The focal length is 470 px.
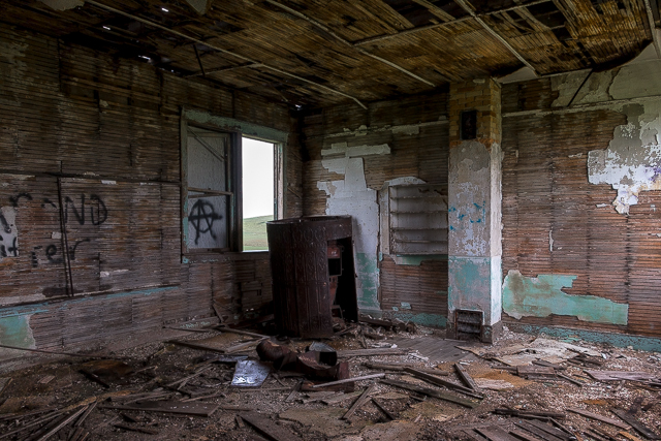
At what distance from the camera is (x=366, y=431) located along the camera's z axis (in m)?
3.30

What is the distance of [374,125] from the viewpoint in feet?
23.4

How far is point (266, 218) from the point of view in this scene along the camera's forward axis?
26.0 ft

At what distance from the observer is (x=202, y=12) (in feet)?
13.6

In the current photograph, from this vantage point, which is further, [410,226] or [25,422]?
[410,226]

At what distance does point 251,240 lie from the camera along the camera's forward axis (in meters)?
7.27

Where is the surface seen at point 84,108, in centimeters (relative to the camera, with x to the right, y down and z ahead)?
(-267, -121, 504)

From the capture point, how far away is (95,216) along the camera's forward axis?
5113mm

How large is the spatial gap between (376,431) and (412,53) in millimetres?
3827

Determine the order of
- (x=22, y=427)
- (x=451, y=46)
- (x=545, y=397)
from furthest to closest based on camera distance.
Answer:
(x=451, y=46) → (x=545, y=397) → (x=22, y=427)

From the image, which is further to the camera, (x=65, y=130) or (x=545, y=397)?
(x=65, y=130)

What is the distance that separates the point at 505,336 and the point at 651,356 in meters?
1.54

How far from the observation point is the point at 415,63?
5.43 meters

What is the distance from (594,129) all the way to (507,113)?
1037 millimetres

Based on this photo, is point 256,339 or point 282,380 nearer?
point 282,380

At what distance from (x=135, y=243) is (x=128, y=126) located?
4.49 feet

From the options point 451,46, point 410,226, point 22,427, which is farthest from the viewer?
point 410,226

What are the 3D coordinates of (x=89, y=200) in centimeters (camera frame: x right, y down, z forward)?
(-263, -21, 506)

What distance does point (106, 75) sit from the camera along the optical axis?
206 inches

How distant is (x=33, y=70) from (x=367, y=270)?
4.89 metres

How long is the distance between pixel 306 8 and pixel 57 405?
3843 mm

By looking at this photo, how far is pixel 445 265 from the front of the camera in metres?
6.51

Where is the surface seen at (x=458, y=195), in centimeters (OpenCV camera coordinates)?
(164, -32, 598)
